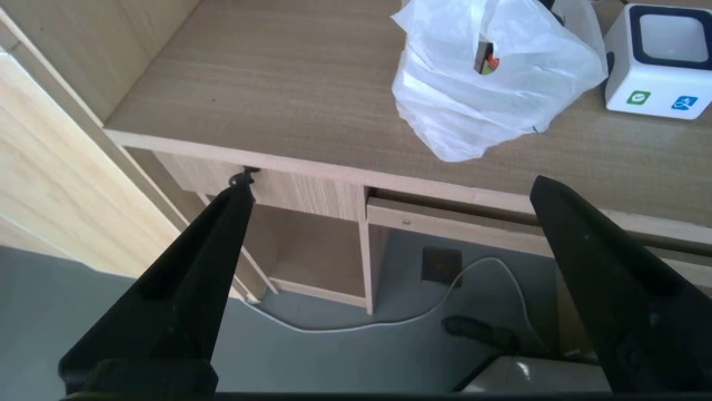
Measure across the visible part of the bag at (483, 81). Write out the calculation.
Actual span ≈ 19.5 cm
Opposite edges: (394, 81), (603, 81)
Span in pixels = 603 - 394 = 209 px
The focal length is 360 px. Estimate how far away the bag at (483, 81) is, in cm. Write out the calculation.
Depth = focal length * actual span / span in pixels = 360 * 19.5 / 209 = 33.6 cm
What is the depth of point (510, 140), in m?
0.404
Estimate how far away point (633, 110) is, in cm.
41.2
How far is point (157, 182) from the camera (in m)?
0.547
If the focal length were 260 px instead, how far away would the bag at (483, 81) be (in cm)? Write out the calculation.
Depth = focal length * actual span / span in pixels = 260 * 19.5 / 209 = 24.3 cm
